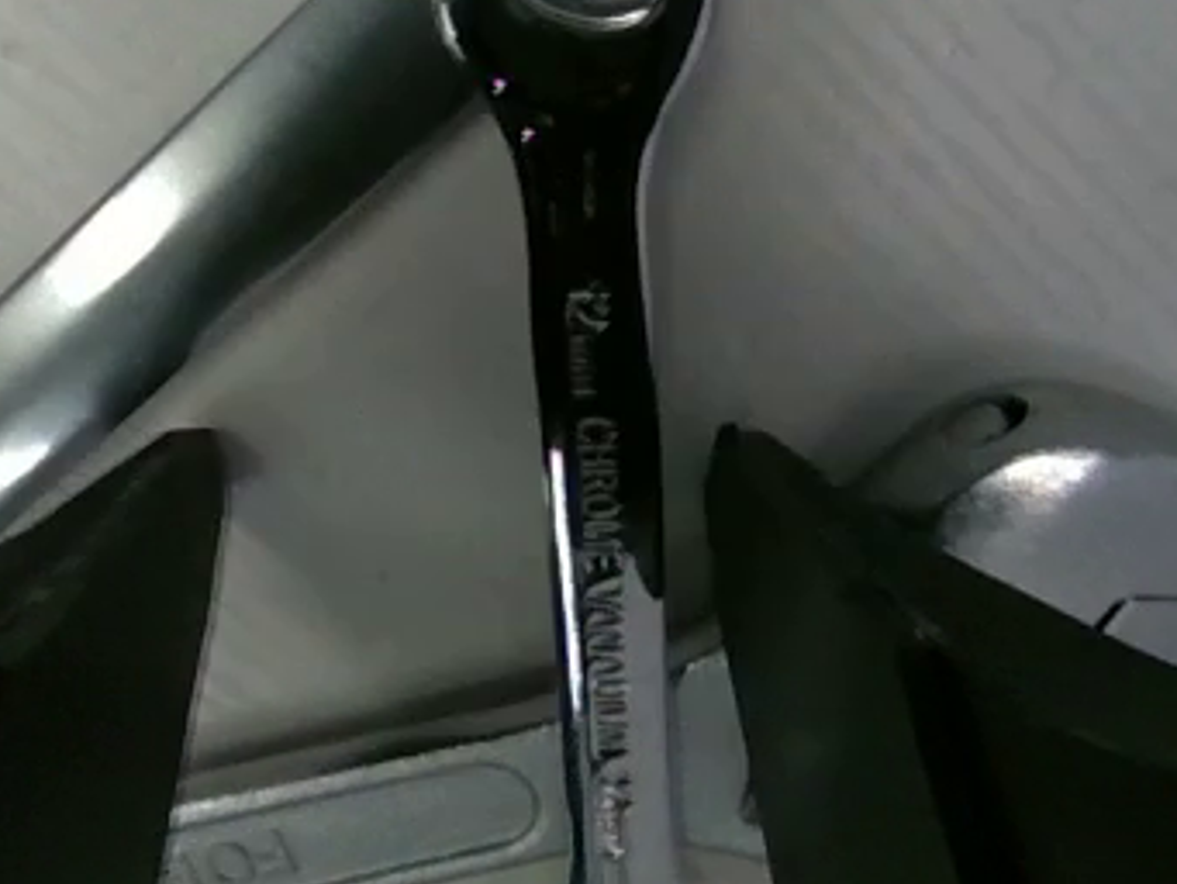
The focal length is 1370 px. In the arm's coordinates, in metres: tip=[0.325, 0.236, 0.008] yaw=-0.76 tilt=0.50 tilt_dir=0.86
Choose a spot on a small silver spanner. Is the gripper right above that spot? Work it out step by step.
Small silver spanner: pixel (595, 454)
Where the gripper would land: (462, 446)
Offset right in the image ≈ 0.014 m
Offset up in the image ≈ 0.005 m
Image right, in the arm's axes = (cos(yaw), sin(yaw)) = (cos(-0.76), sin(-0.76)) = (0.725, -0.689)
Image up, in the arm's axes = (-sin(yaw), cos(yaw)) = (0.689, 0.725)
Move = offset right * image right + offset up * image up = 0.014 * (0.725, -0.689) + 0.005 * (0.689, 0.725) = (0.014, -0.006) m
New position = tip + move = (0.325, 0.236) + (0.014, -0.006) = (0.339, 0.230) m
Distance to move = sqrt(0.014^2 + (-0.006)^2) = 0.015 m
Lined up (within 0.02 m)? 0.015 < 0.02, so yes
